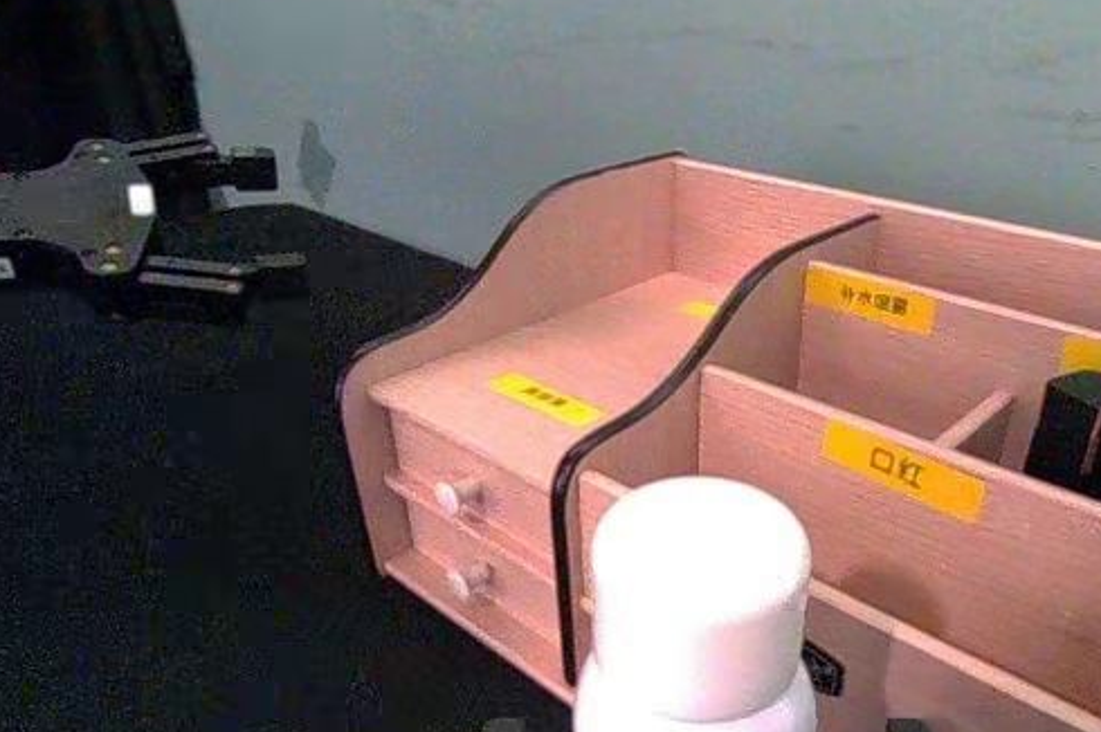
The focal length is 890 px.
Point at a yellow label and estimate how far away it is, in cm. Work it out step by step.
Location: (951, 490)
Edges: (826, 437), (981, 504)
Size in pixels = √((981 - 826)² + (504 - 437)²) = 169 px
Actual size ≈ 4.8 cm
Distance = focal length · actual size / size in pixels = 890 · 4.8 / 169 = 25.3 cm
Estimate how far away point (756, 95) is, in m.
0.463
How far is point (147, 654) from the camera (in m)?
0.321
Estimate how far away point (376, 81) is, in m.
0.682
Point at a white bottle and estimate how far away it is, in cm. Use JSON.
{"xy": [697, 697], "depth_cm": 13.6}
